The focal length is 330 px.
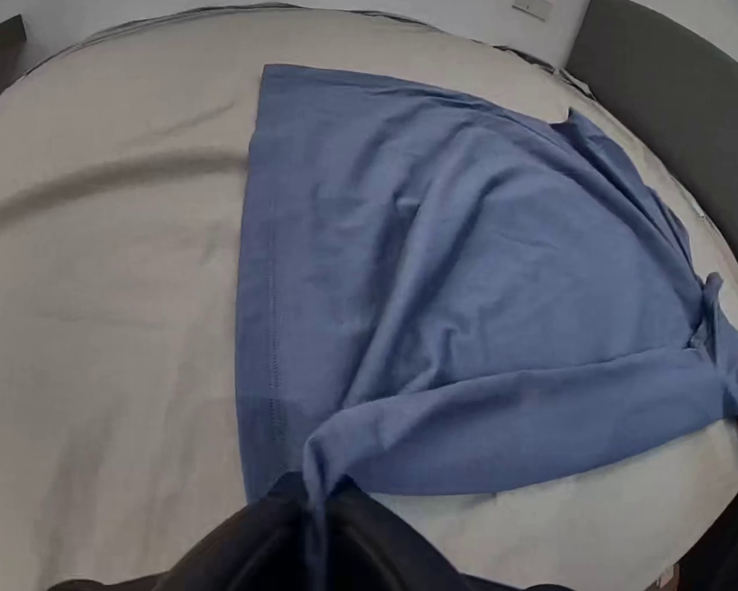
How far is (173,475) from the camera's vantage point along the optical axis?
0.374 ft

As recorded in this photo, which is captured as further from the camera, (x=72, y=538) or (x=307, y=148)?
(x=307, y=148)

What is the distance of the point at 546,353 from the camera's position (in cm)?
19.3

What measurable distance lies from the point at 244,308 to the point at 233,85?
0.334 m

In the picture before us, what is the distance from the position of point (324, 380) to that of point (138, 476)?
101mm

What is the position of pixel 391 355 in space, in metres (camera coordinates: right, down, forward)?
(0.012, 0.030, 0.168)

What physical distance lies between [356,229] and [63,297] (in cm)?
18.8

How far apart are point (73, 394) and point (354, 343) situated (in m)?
0.148

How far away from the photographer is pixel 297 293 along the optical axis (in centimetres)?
17.6

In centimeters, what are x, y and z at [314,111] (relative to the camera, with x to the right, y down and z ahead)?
(-4.8, -18.8, 30.3)

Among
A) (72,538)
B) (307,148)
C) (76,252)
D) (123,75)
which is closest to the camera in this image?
(72,538)

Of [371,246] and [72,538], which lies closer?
[72,538]

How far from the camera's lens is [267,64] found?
396mm

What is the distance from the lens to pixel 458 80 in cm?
51.3

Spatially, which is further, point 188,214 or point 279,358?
point 188,214

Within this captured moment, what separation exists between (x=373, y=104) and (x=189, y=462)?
0.374 meters

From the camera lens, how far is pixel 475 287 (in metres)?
0.207

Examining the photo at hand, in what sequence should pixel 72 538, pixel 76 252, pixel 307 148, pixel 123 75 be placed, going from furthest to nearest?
1. pixel 123 75
2. pixel 307 148
3. pixel 76 252
4. pixel 72 538

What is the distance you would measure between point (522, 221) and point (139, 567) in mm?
336

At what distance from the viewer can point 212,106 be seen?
0.957 feet

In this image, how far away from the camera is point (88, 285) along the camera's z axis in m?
0.146

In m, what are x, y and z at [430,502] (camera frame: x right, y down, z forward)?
(0.035, 0.104, 0.146)

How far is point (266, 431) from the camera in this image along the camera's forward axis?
13.5cm
